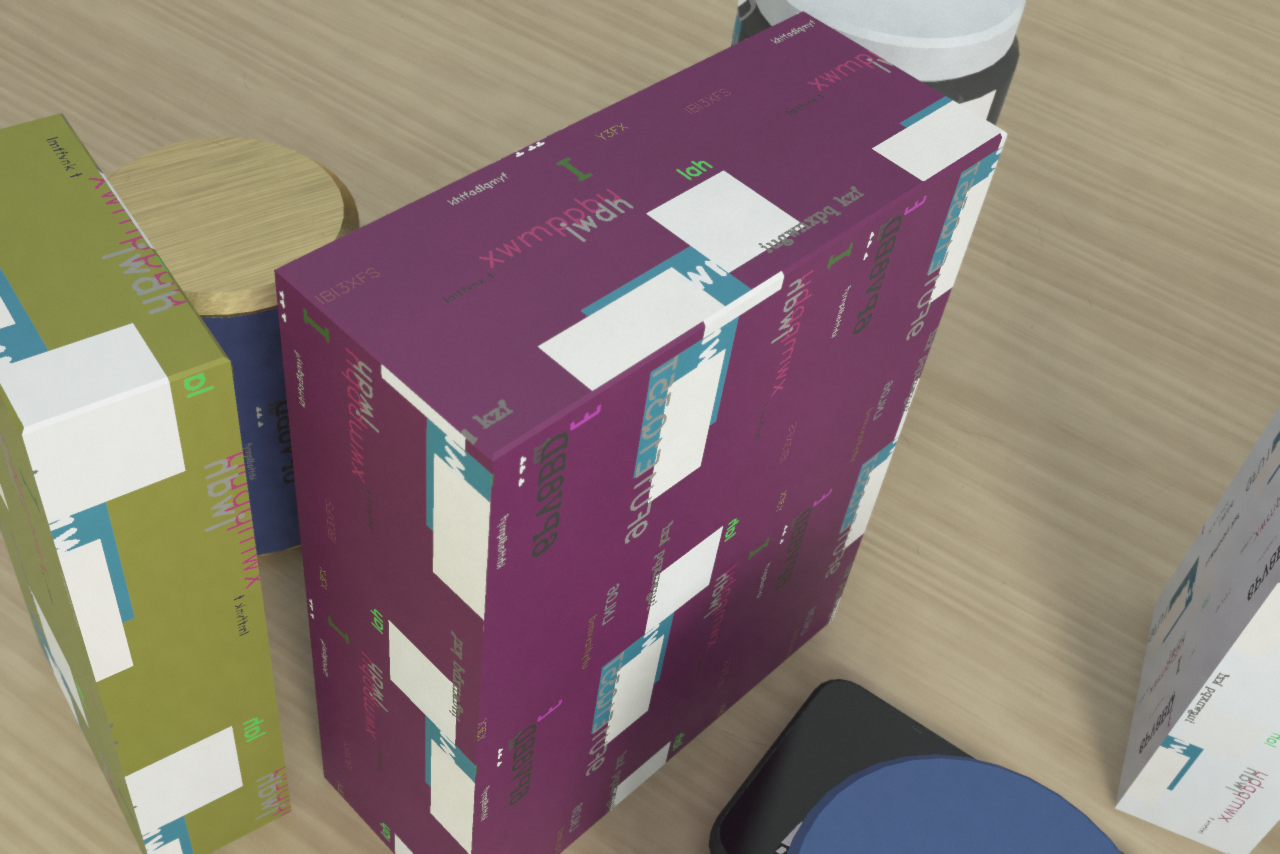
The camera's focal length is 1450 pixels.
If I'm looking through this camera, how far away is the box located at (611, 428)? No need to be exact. 265 millimetres.
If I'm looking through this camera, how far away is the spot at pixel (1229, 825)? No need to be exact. 408 millimetres.
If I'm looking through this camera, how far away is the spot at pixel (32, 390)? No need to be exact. 257 millimetres.
